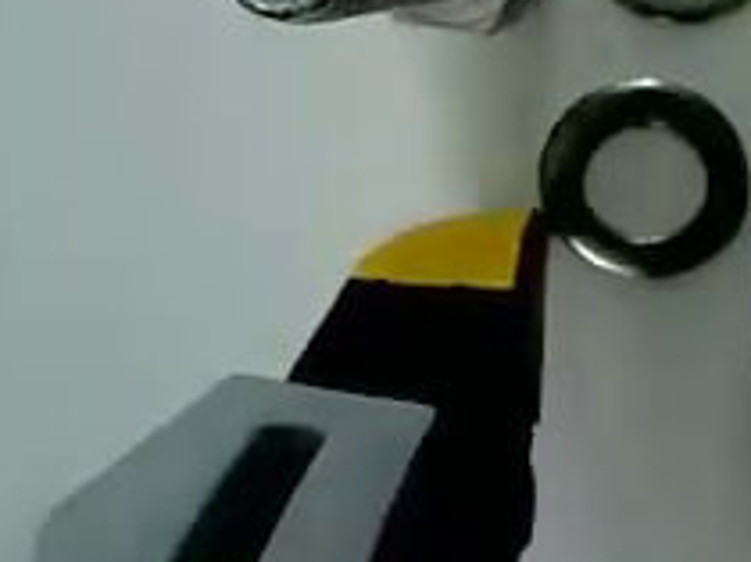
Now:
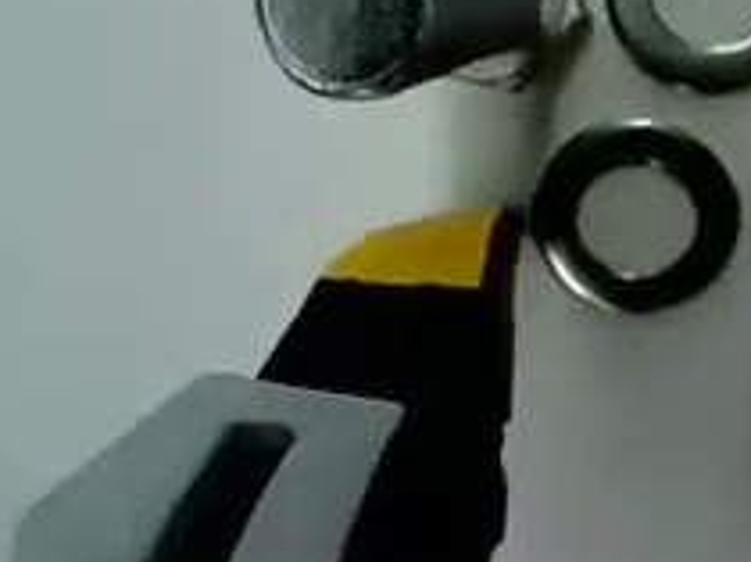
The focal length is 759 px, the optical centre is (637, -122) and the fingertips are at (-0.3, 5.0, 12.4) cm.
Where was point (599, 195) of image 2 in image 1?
[606, 159]
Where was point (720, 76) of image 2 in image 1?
[698, 6]
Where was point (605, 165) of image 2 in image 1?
[611, 127]
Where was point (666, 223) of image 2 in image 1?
[677, 184]
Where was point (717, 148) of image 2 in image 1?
[721, 105]
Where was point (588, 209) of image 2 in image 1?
[596, 174]
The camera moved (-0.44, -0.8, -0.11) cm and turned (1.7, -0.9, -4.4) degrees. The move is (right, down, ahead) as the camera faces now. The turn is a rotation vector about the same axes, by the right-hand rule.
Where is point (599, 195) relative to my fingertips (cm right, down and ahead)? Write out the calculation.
In image 1: (606, 159)
Lens distortion: too large to triangulate
Estimated depth ≈ 13.1 cm
Right of the camera ≈ -0.7 cm
Down from the camera ≈ 5.8 cm
From the fingertips = (right, down, depth) − fingertips = (-0.7, 5.8, 13.1) − (-0.3, 5.0, 12.4) = (-0.4, 0.8, 0.7) cm
Is that point where the fingertips would close? maybe
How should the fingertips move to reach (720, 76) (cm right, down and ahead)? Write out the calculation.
In image 1: (698, 6)
Lens distortion: too large to triangulate
Estimated depth ≈ 13.0 cm
Right of the camera = (x − centre x) × depth / focal length = (720 − 637) × 13.0 / 759 = 1.4 cm
Down from the camera = (y − centre y) × depth / focal length = (76 − (-122)) × 13.0 / 759 = 3.4 cm
From the fingertips = (right, down, depth) − fingertips = (1.4, 3.4, 13.0) − (-0.3, 5.0, 12.4) = (1.7, -1.6, 0.6) cm
Is that point where the fingertips would close? maybe
